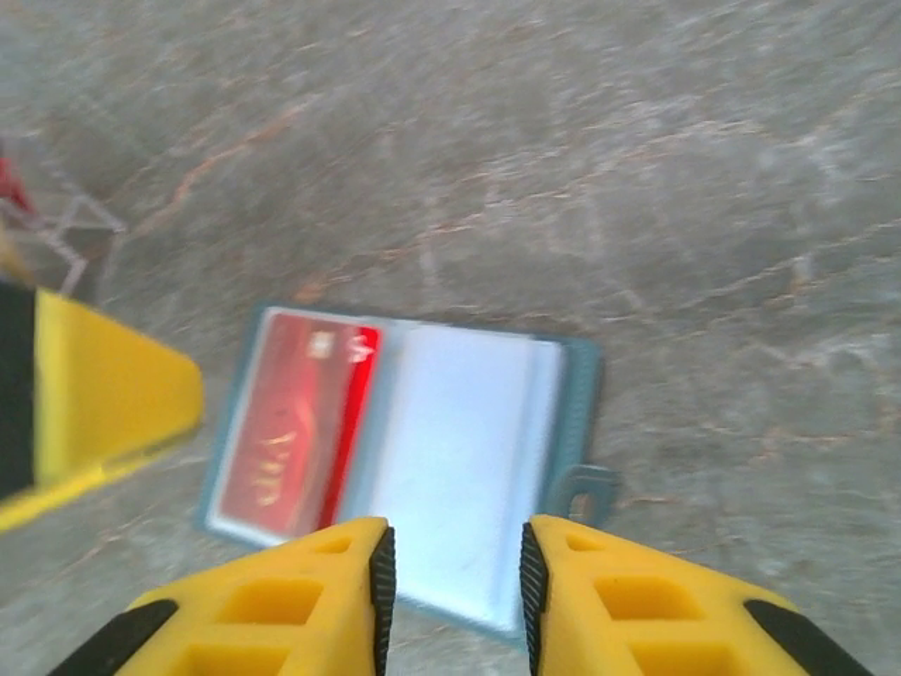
What is the length of the red credit card at (283, 457) at its widest or tallest, whichever is longer?
[1] 8.6 centimetres
[2] 31.6 centimetres
[3] 13.3 centimetres
[4] 20.5 centimetres
1
